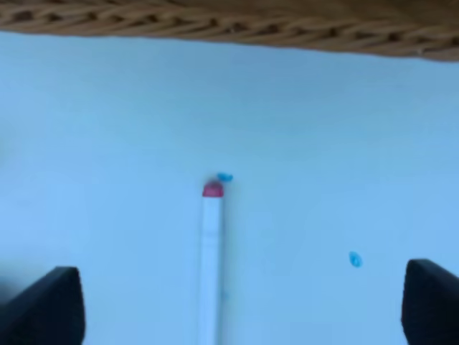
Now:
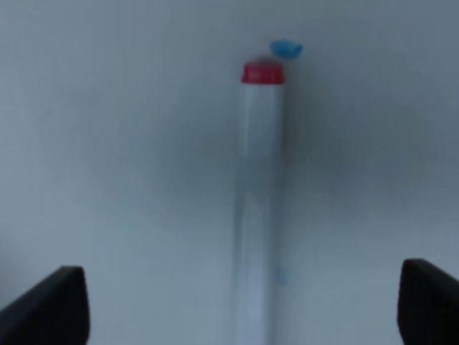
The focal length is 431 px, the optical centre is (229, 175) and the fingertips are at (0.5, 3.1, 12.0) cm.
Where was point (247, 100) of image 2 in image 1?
[205, 205]
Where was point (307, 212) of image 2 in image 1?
[239, 259]
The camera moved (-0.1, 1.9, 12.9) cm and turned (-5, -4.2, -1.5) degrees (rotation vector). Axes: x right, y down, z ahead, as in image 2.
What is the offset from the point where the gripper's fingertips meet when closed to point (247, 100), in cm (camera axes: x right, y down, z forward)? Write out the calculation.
Match in image 1: (205, 205)
Lens distortion: small
With the camera's turn undone = (205, 205) rotated by (5, 4.2, 1.5) degrees = (236, 167)
Parallax in y = 167 - 100 = 67 px
Pixels from centre = 167 - 175 = -8 px
Depth = (focal length * move down - pixels from centre * move ahead) / parallax = (431 * 1.9 - (-8) * 12.9) / 67 = (818.9 - (-103.2)) / 67 = 922.1 / 67 = 13.8 cm
Right of the camera = (x - centre x) * depth / focal length = (247 - 229) * 13.8 / 431 = 0.6 cm
Down from the camera = (y - centre y) * depth / focal length = (100 - 175) * 13.8 / 431 = -2.4 cm
Offset = (right, down, depth) - fingertips = (0.6, -2.4, 13.8) - (0.5, 3.1, 12.0) = (0.1, -5.5, 1.8) cm
Between the fingers? no
